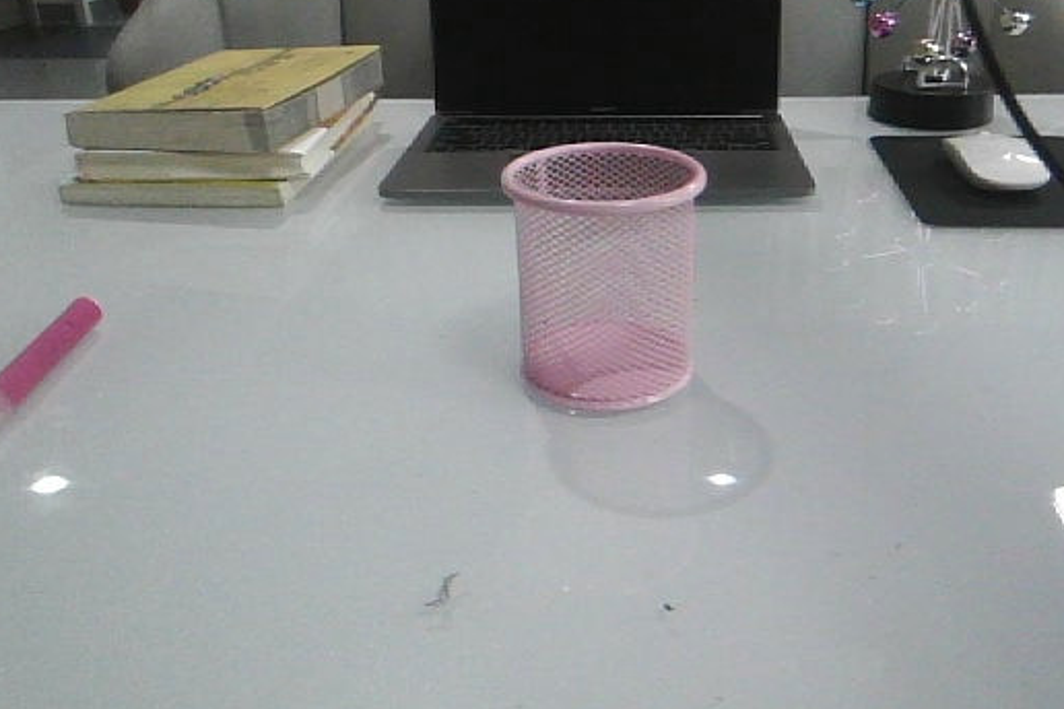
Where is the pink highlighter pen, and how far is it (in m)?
(83, 316), 0.508 m
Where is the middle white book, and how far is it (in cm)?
(291, 161), 69.7 cm
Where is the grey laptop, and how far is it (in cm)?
(617, 1), 86.5 cm
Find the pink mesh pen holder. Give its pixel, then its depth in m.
(607, 225), 0.415 m
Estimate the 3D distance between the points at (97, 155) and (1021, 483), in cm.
62.3
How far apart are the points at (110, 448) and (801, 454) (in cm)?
28.8
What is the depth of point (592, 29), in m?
0.87
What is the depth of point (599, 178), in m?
0.49
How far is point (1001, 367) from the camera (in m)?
0.48
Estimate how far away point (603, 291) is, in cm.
42.6
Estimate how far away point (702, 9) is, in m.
0.87
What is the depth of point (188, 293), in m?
0.57
